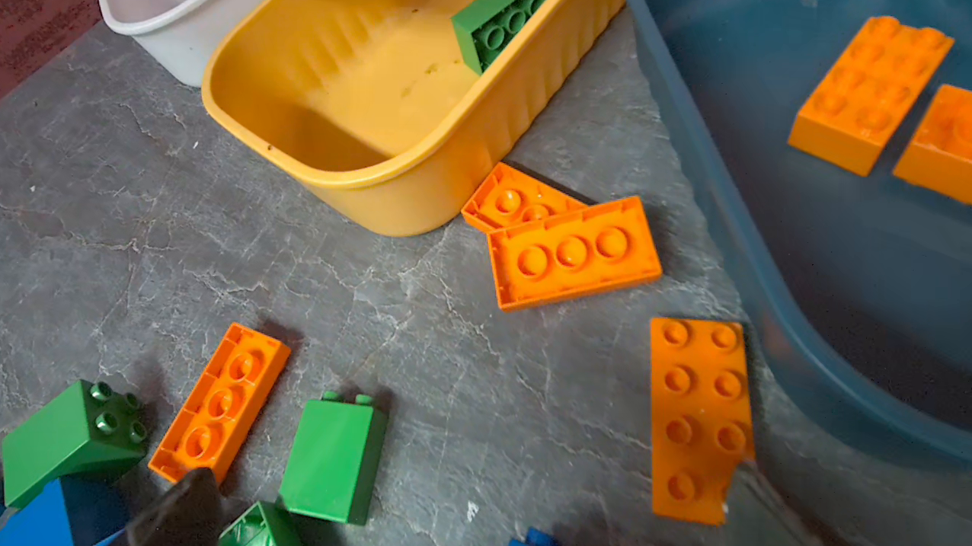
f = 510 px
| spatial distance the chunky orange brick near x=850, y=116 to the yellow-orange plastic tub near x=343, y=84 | 271 millimetres |
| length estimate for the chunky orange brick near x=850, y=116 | 66 millimetres |
